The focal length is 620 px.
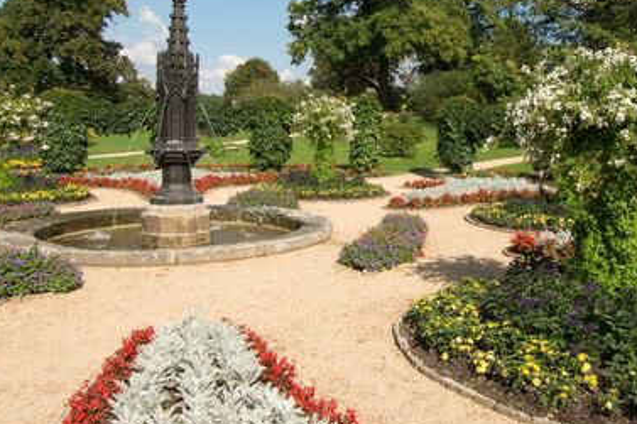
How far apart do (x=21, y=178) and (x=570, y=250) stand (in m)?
14.3

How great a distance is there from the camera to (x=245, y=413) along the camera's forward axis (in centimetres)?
469

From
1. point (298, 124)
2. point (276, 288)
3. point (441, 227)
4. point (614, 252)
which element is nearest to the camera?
point (614, 252)

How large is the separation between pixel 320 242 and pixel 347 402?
6110 mm

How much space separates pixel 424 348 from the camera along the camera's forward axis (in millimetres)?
6513

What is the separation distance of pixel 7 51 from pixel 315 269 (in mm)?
46971

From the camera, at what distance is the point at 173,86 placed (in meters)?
11.4

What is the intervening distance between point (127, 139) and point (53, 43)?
15.5 meters

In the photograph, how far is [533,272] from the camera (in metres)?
7.09

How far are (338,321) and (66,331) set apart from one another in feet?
9.81

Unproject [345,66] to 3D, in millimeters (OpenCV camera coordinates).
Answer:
(2125, -10417, 43035)

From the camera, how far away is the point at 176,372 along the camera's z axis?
5.82 meters

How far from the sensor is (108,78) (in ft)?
164

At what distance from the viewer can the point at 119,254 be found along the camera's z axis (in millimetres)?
10288

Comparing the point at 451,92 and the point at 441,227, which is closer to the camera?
the point at 441,227

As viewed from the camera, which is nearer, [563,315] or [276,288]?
[563,315]

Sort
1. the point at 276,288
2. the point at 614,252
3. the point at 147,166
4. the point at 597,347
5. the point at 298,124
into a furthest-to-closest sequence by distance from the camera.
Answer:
the point at 147,166 → the point at 298,124 → the point at 276,288 → the point at 614,252 → the point at 597,347

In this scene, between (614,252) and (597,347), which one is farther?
(614,252)

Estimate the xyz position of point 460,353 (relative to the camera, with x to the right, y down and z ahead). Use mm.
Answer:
(1408, 1330, 6056)

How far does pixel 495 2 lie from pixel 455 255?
35458mm

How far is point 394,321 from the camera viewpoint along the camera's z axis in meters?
7.34

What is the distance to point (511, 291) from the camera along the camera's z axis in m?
6.53

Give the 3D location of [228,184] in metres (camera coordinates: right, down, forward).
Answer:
(-2.57, -0.96, 19.66)
